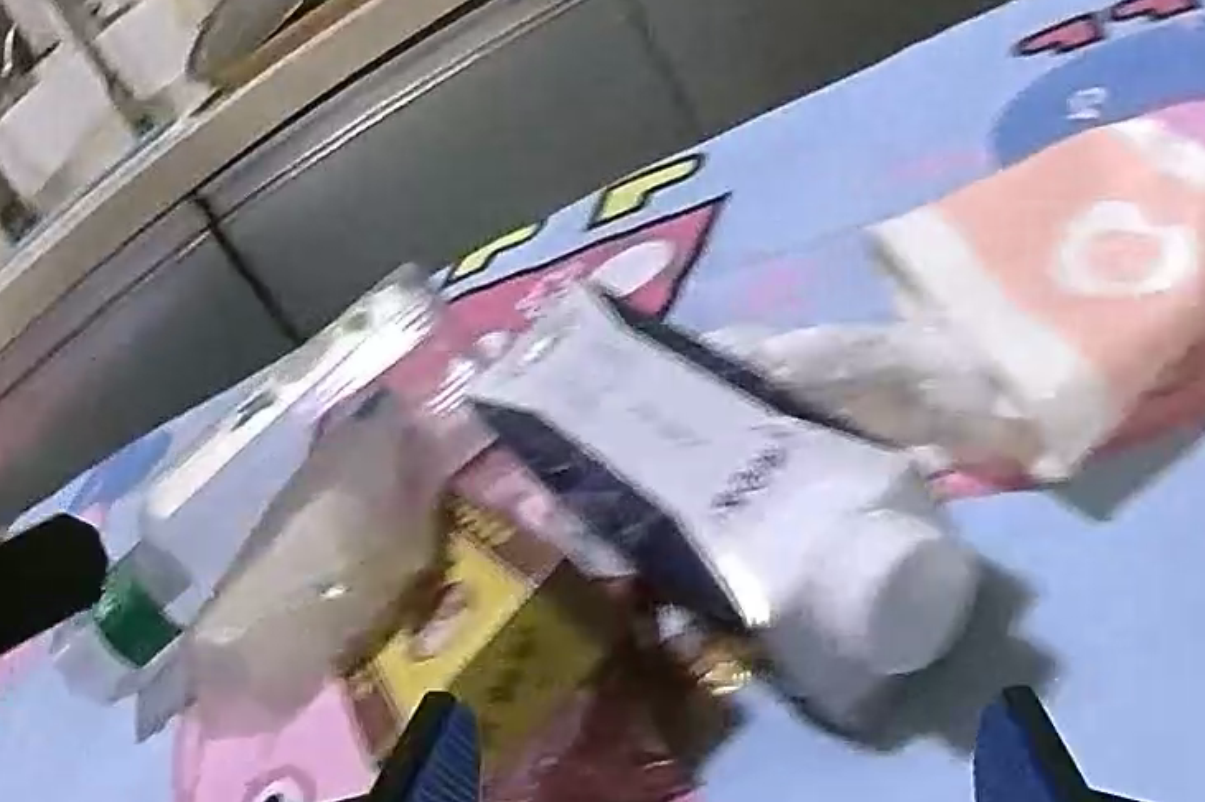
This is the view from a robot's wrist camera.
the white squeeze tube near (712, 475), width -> 4.9 centimetres
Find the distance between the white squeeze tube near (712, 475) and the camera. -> 20.4 centimetres
